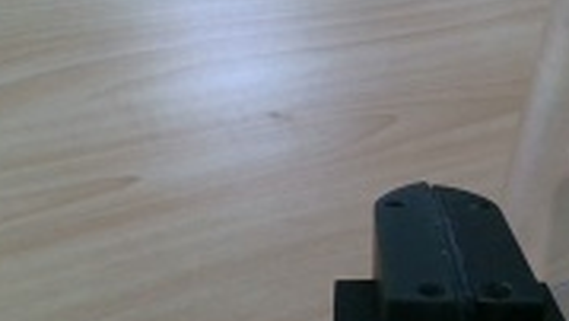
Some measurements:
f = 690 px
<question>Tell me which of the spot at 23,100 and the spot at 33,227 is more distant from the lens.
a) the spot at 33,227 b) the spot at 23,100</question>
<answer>b)</answer>
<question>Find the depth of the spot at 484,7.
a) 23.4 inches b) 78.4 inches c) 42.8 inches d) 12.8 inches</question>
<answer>d)</answer>
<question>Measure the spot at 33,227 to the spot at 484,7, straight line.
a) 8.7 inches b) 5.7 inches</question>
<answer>a)</answer>
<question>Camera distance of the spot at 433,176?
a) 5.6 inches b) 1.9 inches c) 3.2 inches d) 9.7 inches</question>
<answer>d)</answer>
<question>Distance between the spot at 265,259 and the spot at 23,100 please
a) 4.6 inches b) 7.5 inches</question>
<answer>a)</answer>
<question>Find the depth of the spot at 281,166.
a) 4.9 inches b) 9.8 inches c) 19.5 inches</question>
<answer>b)</answer>
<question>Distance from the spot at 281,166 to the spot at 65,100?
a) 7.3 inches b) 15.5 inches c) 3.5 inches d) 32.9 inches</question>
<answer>c)</answer>
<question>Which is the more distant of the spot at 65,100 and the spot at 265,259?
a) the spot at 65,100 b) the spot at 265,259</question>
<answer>a)</answer>
